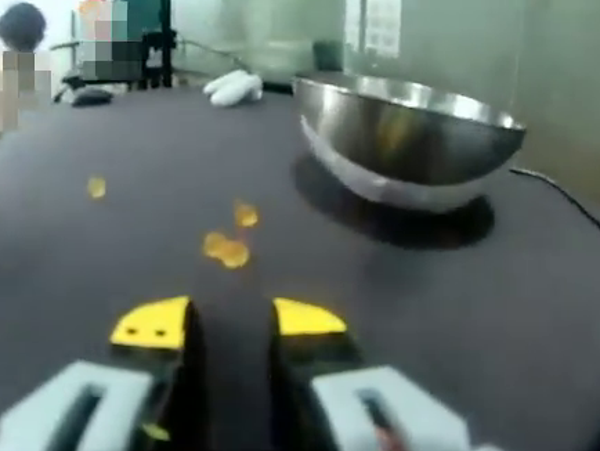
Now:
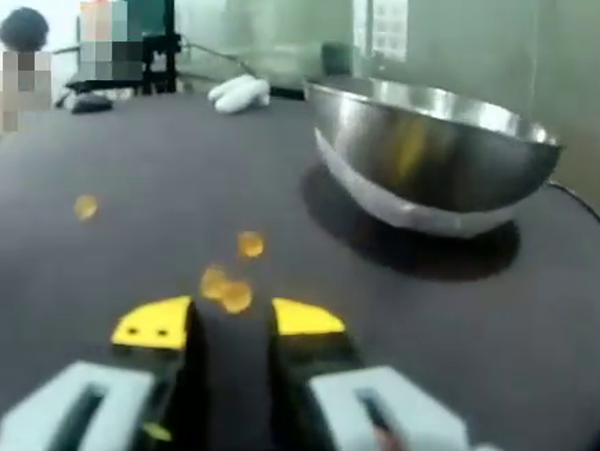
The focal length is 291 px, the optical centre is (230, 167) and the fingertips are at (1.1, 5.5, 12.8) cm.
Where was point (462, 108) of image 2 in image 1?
[438, 100]
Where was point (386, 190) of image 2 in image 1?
[364, 168]
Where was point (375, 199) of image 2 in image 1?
[354, 176]
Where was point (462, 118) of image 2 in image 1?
[438, 108]
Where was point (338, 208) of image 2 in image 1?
[323, 186]
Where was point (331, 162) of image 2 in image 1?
[316, 146]
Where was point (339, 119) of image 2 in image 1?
[323, 108]
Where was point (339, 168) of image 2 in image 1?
[322, 150]
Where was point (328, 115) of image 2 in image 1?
[313, 105]
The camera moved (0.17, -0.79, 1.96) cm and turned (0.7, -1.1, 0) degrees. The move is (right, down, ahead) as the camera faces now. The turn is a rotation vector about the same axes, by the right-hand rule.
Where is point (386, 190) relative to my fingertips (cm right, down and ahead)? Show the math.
In image 1: (364, 168)
Lens distortion: too large to triangulate
Depth by eye ≈ 13.5 cm
Right of the camera ≈ 8.1 cm
Down from the camera ≈ 1.2 cm
From the fingertips = (right, down, depth) − fingertips = (8.1, 1.2, 13.5) − (1.1, 5.5, 12.8) = (7.0, -4.3, 0.7) cm
Between the fingers? no
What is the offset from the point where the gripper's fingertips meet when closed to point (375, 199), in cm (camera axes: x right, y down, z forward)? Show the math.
In image 1: (354, 176)
Lens distortion: too large to triangulate
Depth by eye ≈ 14.8 cm
Right of the camera ≈ 8.1 cm
Down from the camera ≈ 1.8 cm
From the fingertips = (right, down, depth) − fingertips = (8.1, 1.8, 14.8) − (1.1, 5.5, 12.8) = (7.0, -3.7, 2.0) cm
Between the fingers? no
